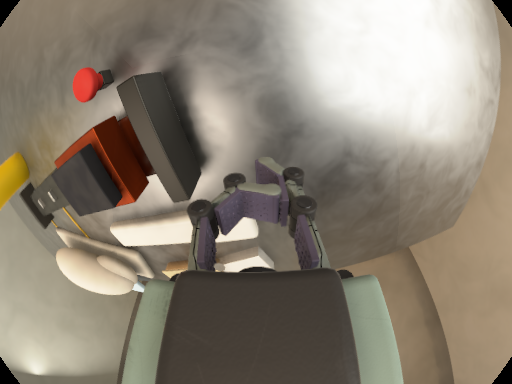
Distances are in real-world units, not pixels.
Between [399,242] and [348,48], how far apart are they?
43.8 cm

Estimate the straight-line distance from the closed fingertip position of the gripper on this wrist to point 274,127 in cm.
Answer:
8.5

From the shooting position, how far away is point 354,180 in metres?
0.24

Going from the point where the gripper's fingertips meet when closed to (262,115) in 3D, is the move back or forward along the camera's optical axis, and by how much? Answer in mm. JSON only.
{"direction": "forward", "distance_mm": 48}

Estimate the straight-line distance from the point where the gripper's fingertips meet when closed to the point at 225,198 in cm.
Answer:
4.3

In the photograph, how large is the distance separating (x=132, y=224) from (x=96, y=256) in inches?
9.46

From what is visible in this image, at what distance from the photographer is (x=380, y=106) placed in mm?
171

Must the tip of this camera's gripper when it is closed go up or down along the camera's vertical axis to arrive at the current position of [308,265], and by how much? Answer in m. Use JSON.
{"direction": "down", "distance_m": 0.044}

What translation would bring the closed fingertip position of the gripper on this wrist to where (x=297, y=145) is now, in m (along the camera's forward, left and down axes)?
(0.070, -0.046, -0.044)

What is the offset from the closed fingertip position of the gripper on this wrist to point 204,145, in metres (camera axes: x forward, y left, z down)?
(0.070, 0.065, -0.044)

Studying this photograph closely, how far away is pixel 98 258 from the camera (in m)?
0.32

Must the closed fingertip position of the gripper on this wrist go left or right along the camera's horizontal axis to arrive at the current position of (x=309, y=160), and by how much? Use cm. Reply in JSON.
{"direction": "right", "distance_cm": 6.4}

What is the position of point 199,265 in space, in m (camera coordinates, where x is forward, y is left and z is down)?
(0.072, 0.024, 0.032)

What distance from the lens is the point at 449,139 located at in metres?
0.18

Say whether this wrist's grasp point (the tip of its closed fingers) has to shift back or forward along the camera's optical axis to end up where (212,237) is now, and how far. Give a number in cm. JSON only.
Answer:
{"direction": "back", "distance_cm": 4.3}

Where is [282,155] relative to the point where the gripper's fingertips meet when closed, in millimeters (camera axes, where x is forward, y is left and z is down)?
(79, -29, -33)

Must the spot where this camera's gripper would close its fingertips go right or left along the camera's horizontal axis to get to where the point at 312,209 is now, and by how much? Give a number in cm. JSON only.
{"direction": "right", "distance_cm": 2.6}

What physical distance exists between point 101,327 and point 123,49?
9.131ft

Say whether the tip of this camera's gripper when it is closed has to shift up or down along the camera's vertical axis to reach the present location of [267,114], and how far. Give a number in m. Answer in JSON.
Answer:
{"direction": "up", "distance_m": 0.073}

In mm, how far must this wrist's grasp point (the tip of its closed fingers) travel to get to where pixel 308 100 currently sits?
109
